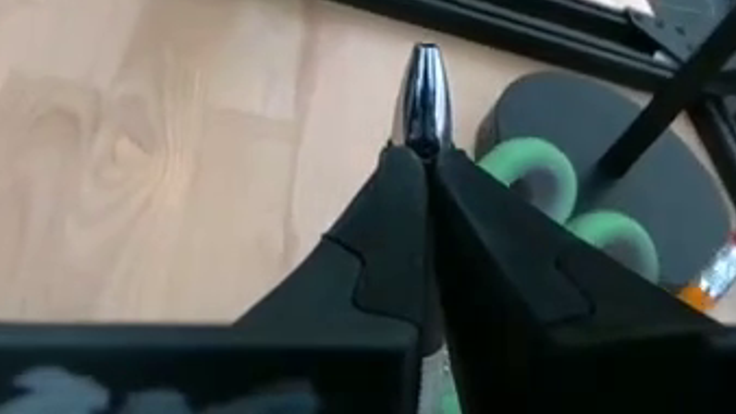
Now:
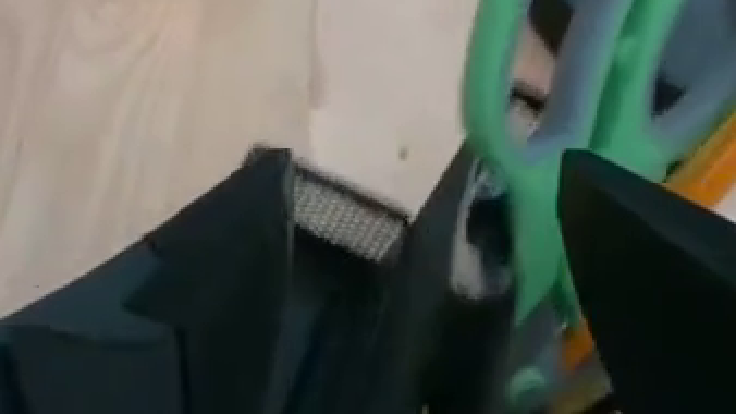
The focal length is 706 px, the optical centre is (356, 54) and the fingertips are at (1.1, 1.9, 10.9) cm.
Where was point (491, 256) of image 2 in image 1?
out of view
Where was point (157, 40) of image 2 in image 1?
[151, 205]
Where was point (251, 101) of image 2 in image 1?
[230, 265]
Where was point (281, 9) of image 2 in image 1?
[263, 175]
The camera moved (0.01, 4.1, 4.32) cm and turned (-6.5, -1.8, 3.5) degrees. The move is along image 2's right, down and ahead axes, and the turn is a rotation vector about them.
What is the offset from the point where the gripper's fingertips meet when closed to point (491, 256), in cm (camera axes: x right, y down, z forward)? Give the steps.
Same point in image 1: out of view, so can't triangulate
Depth: about 12.9 cm
Right of the camera = (x - centre x) * depth / focal length = (491 - 356) * 12.9 / 706 = 2.5 cm
Down from the camera = (y - centre y) * depth / focal length = (256 - 54) * 12.9 / 706 = 3.7 cm
Offset = (right, down, depth) - fingertips = (2.5, 3.7, 12.9) - (1.1, 1.9, 10.9) = (1.4, 1.8, 2.0) cm
Between the fingers? no
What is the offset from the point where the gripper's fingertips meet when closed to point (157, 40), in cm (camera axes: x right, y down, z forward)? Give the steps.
Same point in image 1: (151, 205)
Lens distortion: small
Without the rotation = (151, 205) rotated by (6.5, 1.8, -3.5) degrees = (185, 133)
Shift in y = 133 - 40 = 93 px
Pixels from centre = 133 - 54 = 79 px
Depth = (focal length * move down - pixels from centre * move ahead) / shift = (706 * 4.1 - 79 * 4.32) / 93 = (2894.6 - 341.28) / 93 = 2553.32 / 93 = 27.5 cm
Right of the camera = (x - centre x) * depth / focal length = (157 - 356) * 27.5 / 706 = -7.8 cm
Down from the camera = (y - centre y) * depth / focal length = (40 - 54) * 27.5 / 706 = -0.5 cm
Offset = (right, down, depth) - fingertips = (-7.8, -0.5, 27.5) - (1.1, 1.9, 10.9) = (-8.9, -2.4, 16.6) cm
Between the fingers? no
